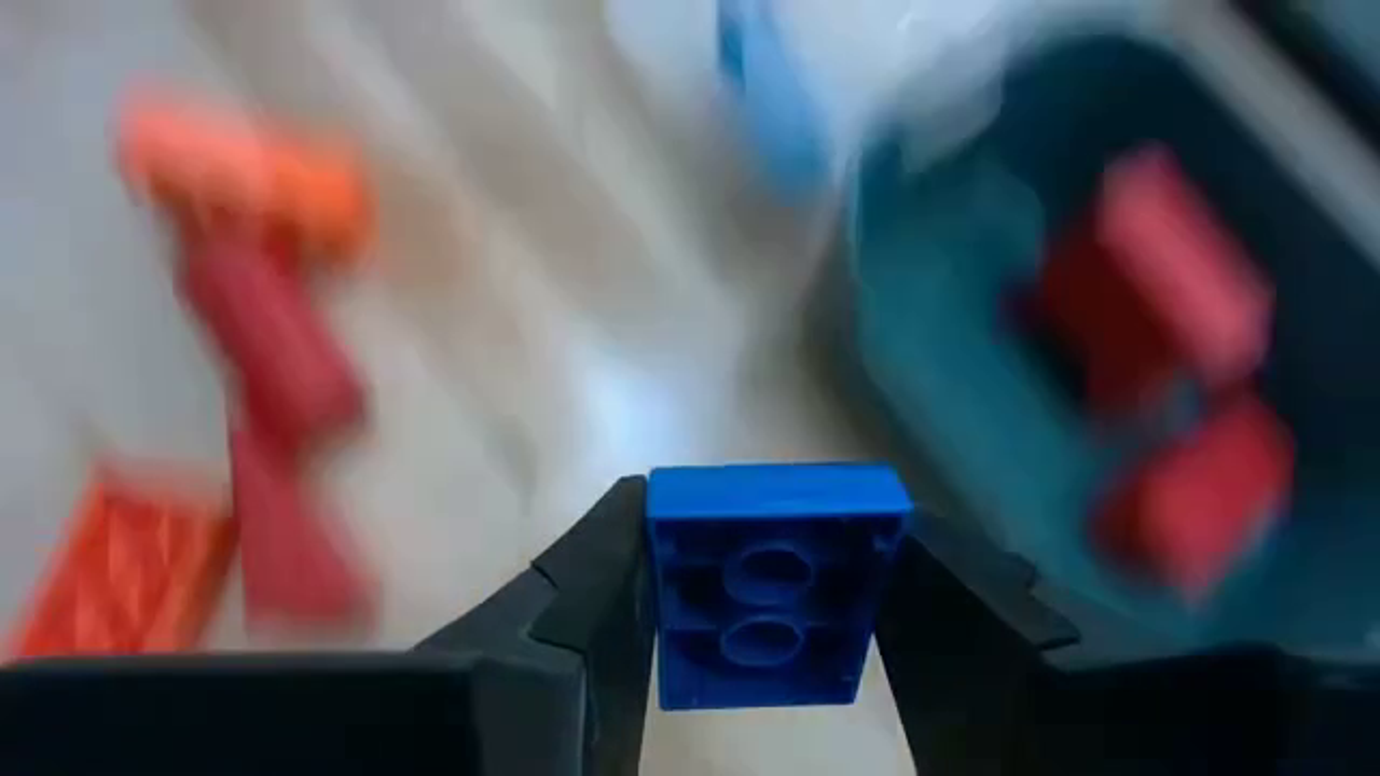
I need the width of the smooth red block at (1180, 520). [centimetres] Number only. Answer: 4.2
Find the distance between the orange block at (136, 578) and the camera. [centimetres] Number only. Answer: 17.2
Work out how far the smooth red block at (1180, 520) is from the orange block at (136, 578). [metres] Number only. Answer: 0.294
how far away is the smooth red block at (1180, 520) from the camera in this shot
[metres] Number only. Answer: 0.218
